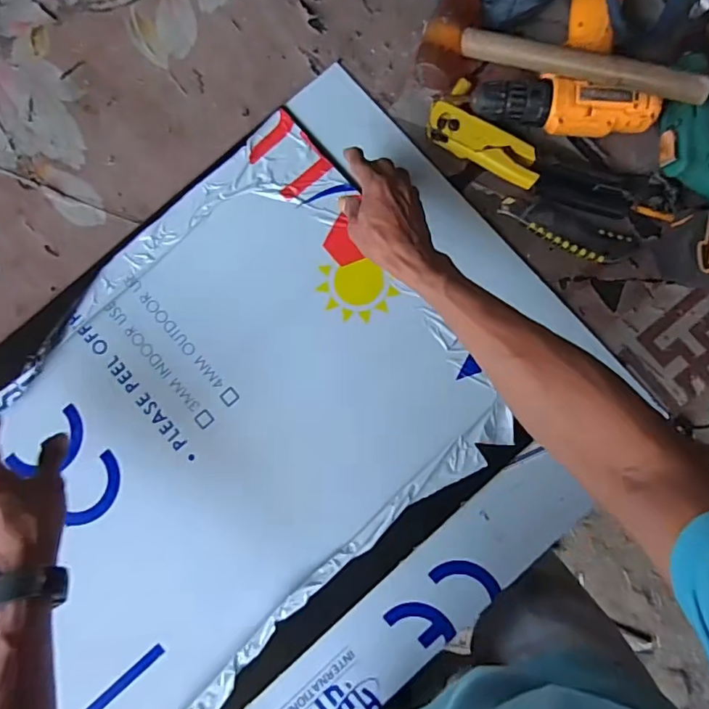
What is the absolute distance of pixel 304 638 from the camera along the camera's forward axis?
0.55 meters

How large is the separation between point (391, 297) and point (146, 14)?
1.408 feet

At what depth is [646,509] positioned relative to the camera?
0.29 metres

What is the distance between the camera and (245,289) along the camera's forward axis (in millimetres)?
556

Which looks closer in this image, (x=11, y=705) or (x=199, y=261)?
(x=11, y=705)

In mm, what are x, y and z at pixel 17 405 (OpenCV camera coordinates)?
(-352, 52, 553)

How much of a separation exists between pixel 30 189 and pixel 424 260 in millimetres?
451

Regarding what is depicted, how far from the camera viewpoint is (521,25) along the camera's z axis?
0.56 m

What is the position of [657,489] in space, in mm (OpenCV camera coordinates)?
(167, 74, 290)

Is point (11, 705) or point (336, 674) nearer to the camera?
point (11, 705)

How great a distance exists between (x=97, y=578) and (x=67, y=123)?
494 millimetres

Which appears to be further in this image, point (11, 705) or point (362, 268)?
point (362, 268)

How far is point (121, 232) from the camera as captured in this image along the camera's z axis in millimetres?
570

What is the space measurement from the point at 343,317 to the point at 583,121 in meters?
0.32

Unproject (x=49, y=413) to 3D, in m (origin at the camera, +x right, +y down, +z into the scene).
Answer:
(-0.320, 0.060, 0.555)

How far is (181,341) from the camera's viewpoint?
1.834ft

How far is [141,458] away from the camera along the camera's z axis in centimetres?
55.5

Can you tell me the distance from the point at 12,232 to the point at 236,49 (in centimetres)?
32.2

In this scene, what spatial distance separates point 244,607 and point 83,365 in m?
0.31

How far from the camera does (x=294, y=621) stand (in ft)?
1.78

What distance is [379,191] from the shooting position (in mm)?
463
